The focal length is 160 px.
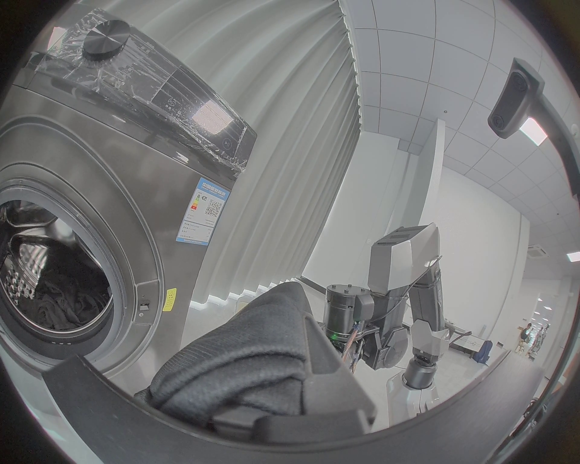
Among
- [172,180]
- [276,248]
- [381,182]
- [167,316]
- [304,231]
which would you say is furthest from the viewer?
[381,182]

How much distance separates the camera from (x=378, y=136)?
92.04 inches

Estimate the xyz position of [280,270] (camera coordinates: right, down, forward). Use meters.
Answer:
(-0.106, 0.441, 1.736)

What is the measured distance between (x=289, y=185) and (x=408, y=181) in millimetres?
2256

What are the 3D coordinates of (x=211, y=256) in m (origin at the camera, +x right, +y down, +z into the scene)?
(-0.463, 0.148, 0.855)

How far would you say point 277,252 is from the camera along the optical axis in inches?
59.78

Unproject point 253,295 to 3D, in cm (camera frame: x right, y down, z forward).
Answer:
(-33.6, 59.1, 137.0)

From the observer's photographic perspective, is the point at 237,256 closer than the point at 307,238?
Yes

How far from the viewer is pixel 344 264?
2.368m

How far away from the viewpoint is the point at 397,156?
223.3 cm

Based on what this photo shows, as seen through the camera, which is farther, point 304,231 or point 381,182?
point 381,182

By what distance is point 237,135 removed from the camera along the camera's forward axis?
235 mm

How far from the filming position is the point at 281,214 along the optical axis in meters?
1.279

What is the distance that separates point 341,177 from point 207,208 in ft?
7.995

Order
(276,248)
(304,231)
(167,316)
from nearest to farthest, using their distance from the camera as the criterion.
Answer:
1. (167,316)
2. (276,248)
3. (304,231)

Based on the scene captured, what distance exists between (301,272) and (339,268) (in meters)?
0.614

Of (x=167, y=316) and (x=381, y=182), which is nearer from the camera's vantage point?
(x=167, y=316)

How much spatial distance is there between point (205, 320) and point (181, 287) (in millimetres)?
734

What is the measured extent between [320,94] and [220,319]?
1805mm

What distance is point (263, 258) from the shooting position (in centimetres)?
134.0

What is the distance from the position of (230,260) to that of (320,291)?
1.818 meters

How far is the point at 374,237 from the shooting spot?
2251 millimetres

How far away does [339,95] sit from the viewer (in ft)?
4.116
